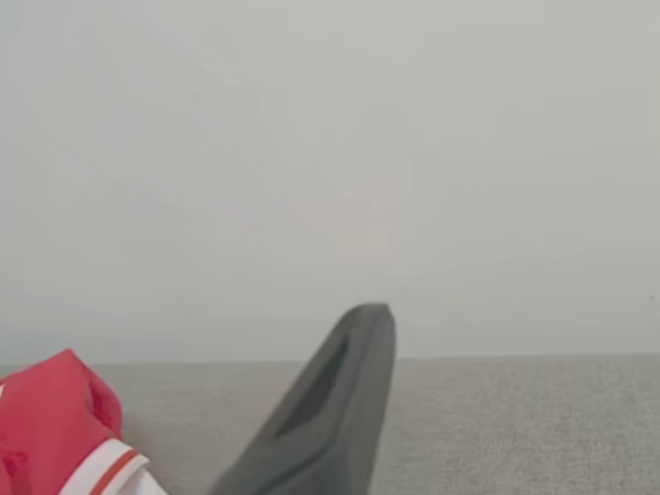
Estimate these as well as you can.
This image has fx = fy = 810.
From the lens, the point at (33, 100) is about 27 inches away.
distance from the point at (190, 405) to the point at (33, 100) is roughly 12 inches
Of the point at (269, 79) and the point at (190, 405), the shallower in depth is the point at (190, 405).
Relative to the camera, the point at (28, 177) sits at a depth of 28 inches.
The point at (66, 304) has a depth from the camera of 29 inches.
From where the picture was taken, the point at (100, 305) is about 29 inches away.
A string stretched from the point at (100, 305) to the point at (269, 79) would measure 10 inches.
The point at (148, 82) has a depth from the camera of 25 inches.
